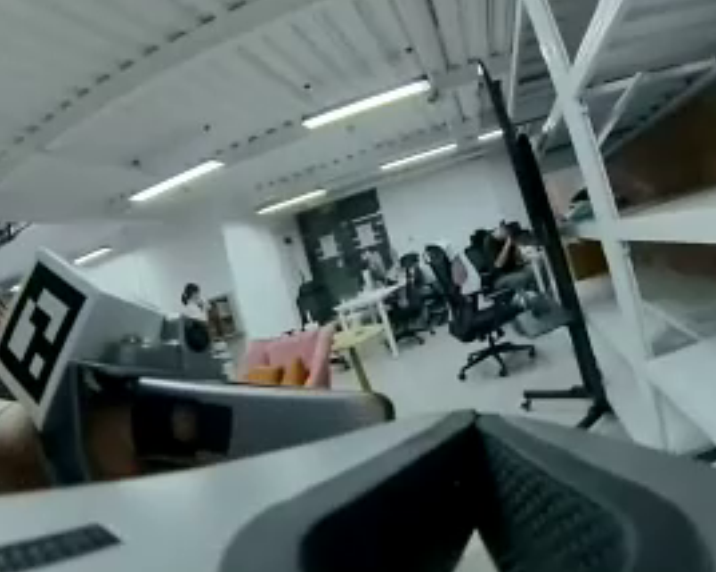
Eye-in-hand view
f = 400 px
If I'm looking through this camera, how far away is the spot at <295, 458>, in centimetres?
9.3 centimetres

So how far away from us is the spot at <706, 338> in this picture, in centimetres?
89.0 centimetres

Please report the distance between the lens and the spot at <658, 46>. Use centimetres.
69.6 centimetres

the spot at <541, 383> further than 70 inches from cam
Yes

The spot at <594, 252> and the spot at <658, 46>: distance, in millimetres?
2061 millimetres

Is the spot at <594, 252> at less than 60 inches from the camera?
No

